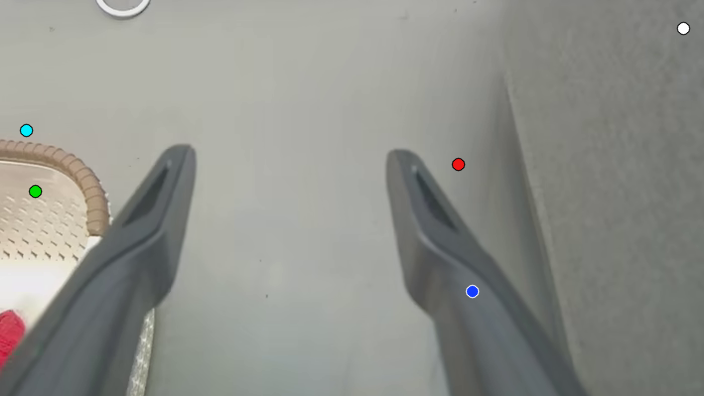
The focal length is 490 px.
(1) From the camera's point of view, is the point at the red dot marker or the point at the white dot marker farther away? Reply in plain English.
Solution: The point at the red dot marker is farther.
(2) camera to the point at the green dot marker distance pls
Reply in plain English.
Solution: About 29.4 cm.
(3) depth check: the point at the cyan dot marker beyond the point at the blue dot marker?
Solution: Yes
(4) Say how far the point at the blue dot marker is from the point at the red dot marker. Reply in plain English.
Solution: About 37.1 cm.
